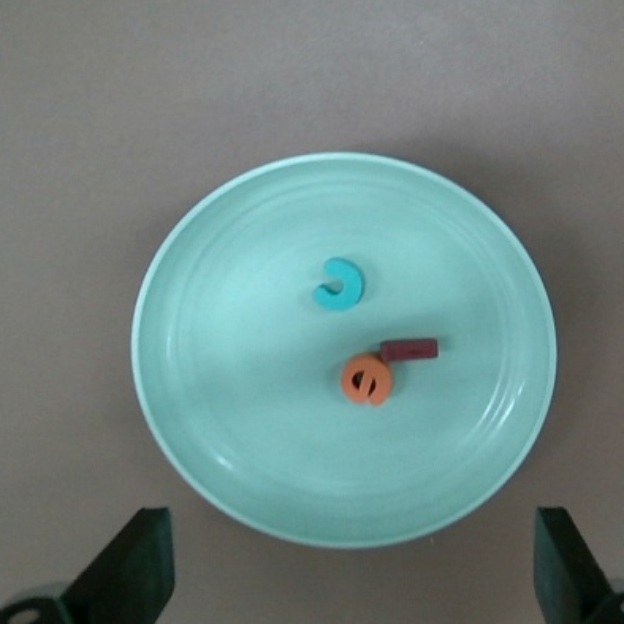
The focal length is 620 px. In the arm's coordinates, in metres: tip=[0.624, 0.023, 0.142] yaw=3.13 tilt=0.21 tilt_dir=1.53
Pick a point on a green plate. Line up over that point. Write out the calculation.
Green plate: pixel (200, 426)
Spot straight below the gripper: (374, 330)
Error right in the image ≈ -0.087 m
Error up in the image ≈ -0.043 m
Image right, in the arm's axes = (cos(yaw), sin(yaw)) = (cos(3.13), sin(3.13)) = (-1.000, 0.012)
Image up, in the arm's axes = (-sin(yaw), cos(yaw)) = (-0.012, -1.000)
Move = error right * image right + error up * image up = -0.087 * (-1.000, 0.012) + (-0.043) * (-0.012, -1.000) = (0.088, 0.042) m
Goal = tip + move = (0.624, 0.023) + (0.088, 0.042) = (0.712, 0.065) m
Distance to move = sqrt(0.088^2 + 0.042^2) = 0.098 m
Lined up already (within 0.02 m)? 0.098 >= 0.02, so no
